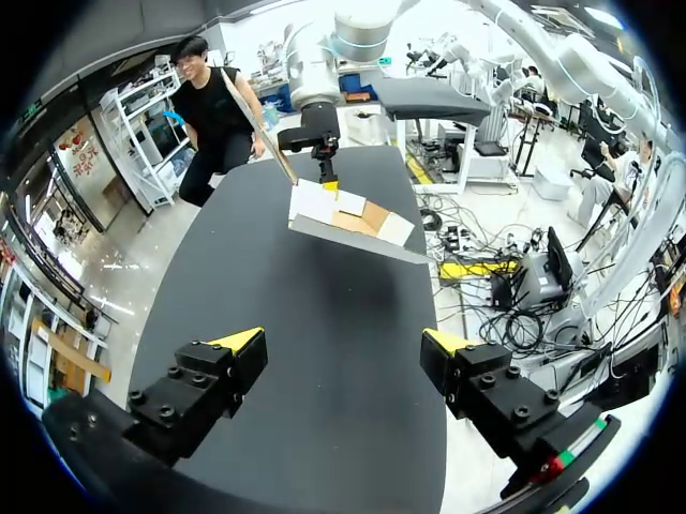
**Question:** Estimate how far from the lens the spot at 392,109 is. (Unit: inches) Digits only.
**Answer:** 43.1

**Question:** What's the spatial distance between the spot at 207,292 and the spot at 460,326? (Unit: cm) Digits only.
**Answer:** 107.8

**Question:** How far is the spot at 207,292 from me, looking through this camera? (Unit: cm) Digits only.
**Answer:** 43.9

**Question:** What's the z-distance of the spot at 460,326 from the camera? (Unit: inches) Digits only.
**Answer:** 38.7

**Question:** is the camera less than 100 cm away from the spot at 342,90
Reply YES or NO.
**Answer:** NO

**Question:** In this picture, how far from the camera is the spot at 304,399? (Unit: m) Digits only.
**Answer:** 0.287

